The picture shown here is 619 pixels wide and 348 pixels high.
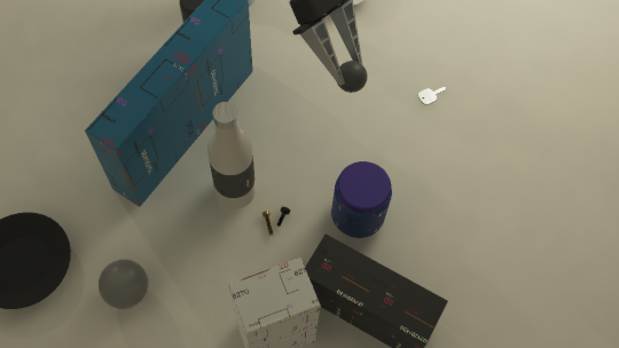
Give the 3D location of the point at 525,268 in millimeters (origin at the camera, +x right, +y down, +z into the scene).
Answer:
(304, 133, 1088)

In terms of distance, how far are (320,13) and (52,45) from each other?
52.3 centimetres

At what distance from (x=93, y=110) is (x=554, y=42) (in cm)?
75.7

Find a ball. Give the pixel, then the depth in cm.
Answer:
[353,76], 99.0 cm

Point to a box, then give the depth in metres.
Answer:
[374, 297], 0.966 metres

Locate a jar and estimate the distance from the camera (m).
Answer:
[361, 199], 1.013 m

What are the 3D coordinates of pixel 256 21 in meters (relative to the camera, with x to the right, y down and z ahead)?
(-0.090, -0.257, 1.262)

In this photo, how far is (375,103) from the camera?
1199mm

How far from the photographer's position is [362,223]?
1.044 m

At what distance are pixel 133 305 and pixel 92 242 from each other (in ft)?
0.427

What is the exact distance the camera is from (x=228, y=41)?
1.070m

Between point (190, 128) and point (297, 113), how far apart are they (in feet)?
0.569

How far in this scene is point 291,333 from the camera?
0.938 metres

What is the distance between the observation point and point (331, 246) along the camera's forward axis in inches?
39.11

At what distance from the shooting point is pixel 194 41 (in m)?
1.020

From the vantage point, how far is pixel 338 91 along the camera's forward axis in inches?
47.51

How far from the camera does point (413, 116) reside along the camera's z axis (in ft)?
3.907
